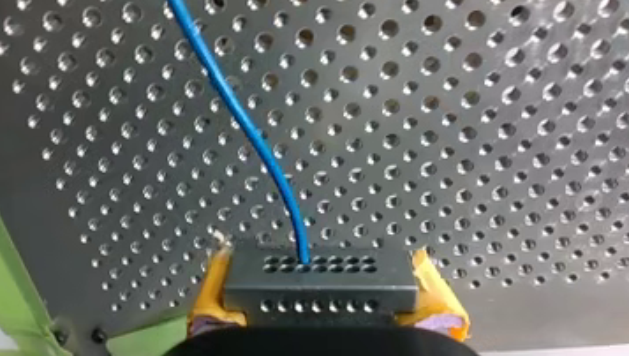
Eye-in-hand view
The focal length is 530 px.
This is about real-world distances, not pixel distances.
Prompt: How far apart, point to point, are the spot at pixel (113, 138) and the spot at pixel (420, 323)?
Response: 23 cm.

Prompt: Tell me the distance from the viewpoint to the spot at pixel (221, 46).
Response: 27 cm.

Prompt: At what distance from the camera does the spot at pixel (185, 189) appear?
Response: 31 cm.

Prompt: What's the depth of the black connector at (321, 277) in this frame?
Response: 12 cm.

